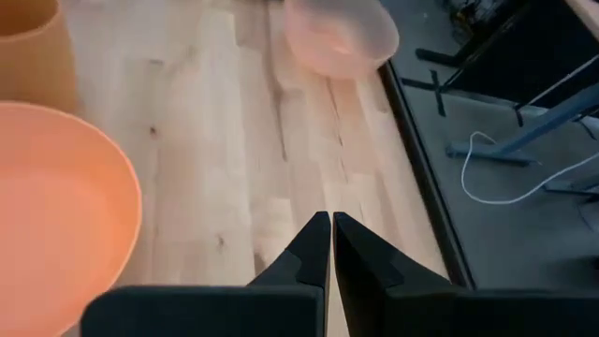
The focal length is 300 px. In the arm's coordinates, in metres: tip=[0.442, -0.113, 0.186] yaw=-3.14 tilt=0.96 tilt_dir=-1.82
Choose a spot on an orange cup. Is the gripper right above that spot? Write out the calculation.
Orange cup: pixel (38, 82)
Where the gripper would land: (241, 301)
Error right in the picture ≈ -0.182 m
Error up in the picture ≈ 0.135 m
Picture right, in the arm's axes = (cos(yaw), sin(yaw)) = (cos(-3.14), sin(-3.14)) = (-1.000, -0.002)
Picture up, in the arm's axes = (-sin(yaw), cos(yaw)) = (0.002, -1.000)
Move = error right × picture right + error up × picture up = -0.182 × (-1.000, -0.002) + 0.135 × (0.002, -1.000) = (0.182, -0.135) m
Target = tip + move = (0.442, -0.113) + (0.182, -0.135) = (0.624, -0.248) m
Length of the move = √(0.182² + (-0.135)²) = 0.227 m
Lined up (within 0.02 m)? 0.227 ≥ 0.02, so no
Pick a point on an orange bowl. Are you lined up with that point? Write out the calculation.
Orange bowl: pixel (69, 185)
Where the gripper would land: (241, 301)
Error right in the picture ≈ -0.155 m
Error up in the picture ≈ 0.079 m
Picture right, in the arm's axes = (cos(yaw), sin(yaw)) = (cos(-3.14), sin(-3.14)) = (-1.000, -0.002)
Picture up, in the arm's axes = (-sin(yaw), cos(yaw)) = (0.002, -1.000)
Move = error right × picture right + error up × picture up = -0.155 × (-1.000, -0.002) + 0.079 × (0.002, -1.000) = (0.155, -0.079) m
Target = tip + move = (0.442, -0.113) + (0.155, -0.079) = (0.597, -0.192) m
Length of the move = √(0.155² + (-0.079)²) = 0.174 m
Lined up (within 0.02 m)? 0.174 ≥ 0.02, so no
